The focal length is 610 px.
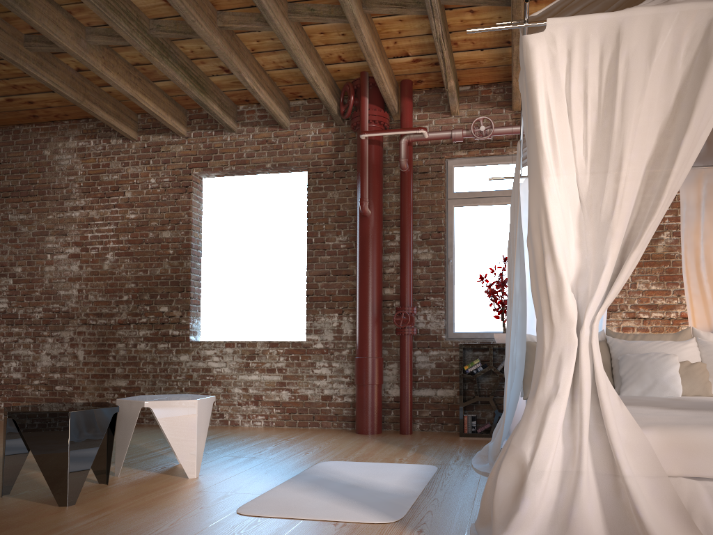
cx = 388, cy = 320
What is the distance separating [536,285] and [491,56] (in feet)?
12.2

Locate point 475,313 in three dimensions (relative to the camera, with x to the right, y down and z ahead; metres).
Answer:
(0.86, -0.07, 6.00)

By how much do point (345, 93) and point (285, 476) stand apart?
401cm

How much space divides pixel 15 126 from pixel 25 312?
215cm

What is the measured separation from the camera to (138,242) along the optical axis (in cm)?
667

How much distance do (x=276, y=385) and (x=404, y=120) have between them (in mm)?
2910

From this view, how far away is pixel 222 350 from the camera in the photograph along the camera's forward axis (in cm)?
642

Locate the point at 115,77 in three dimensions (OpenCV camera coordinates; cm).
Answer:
(-241, -215, 544)

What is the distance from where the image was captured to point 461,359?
5.61 m

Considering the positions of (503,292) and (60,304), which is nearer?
(503,292)

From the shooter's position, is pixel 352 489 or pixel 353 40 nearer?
pixel 352 489

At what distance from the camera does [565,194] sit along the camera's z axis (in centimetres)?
237

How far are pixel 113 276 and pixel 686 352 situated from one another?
5678mm

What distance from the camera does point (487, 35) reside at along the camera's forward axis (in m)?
5.13

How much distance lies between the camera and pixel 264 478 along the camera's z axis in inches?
150

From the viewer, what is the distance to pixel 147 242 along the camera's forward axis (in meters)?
6.65

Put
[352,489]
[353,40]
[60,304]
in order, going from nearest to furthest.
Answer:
[352,489] < [353,40] < [60,304]

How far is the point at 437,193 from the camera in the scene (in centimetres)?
603

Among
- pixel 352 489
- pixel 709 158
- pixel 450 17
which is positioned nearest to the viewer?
pixel 352 489

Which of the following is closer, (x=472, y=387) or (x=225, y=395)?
(x=472, y=387)

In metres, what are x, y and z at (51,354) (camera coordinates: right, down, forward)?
(-3.73, 0.38, 6.83)

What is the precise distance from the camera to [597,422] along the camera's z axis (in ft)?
7.81

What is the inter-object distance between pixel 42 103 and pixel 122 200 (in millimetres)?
1253
